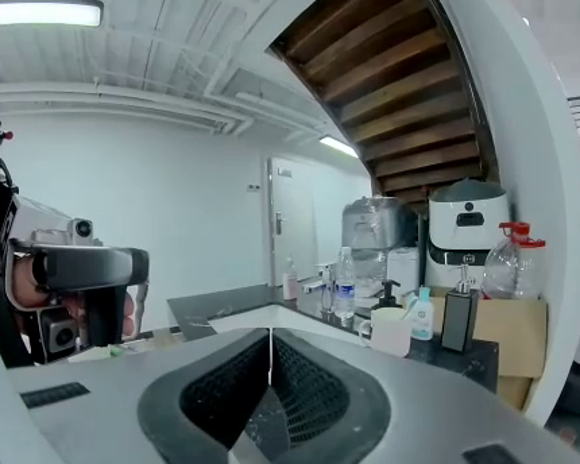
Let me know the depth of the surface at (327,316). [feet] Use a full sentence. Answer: The camera sees the surface at (327,316) at a depth of 2.1 ft.
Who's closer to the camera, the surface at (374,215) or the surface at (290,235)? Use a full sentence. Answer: Between the surface at (374,215) and the surface at (290,235), the one more in the foreground is the surface at (374,215).
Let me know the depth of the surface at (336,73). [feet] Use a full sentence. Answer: The picture puts the surface at (336,73) at a depth of 5.1 ft.
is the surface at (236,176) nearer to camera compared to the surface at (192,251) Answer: Nope.
